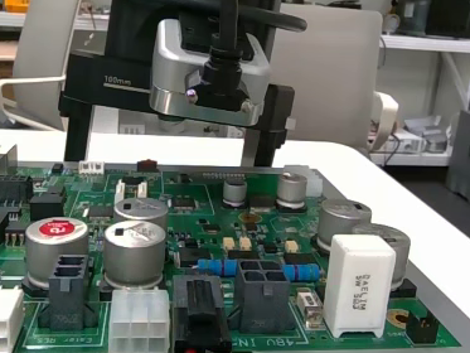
Okay, and how long is the white relay? Answer in a sentence.
End to end, the white relay spans about 1.0 inches.

distance from the black plug at pixel x=199, y=318 to the white relay at pixel x=359, y=281? Answer in a sentence.
The distance separating the black plug and the white relay is roughly 1.8 inches.

Checking: how far is the black plug from my camera right now? Answer in a sentence.
The black plug sits 4.4 inches from the camera.

What's the camera's distance to the white relay? Answer in a sentence.
The image puts the white relay at a depth of 5.1 inches.

To grasp the white relay, what opening width is needed? Answer in a sentence.
The width of the white relay is 0.7 inches.

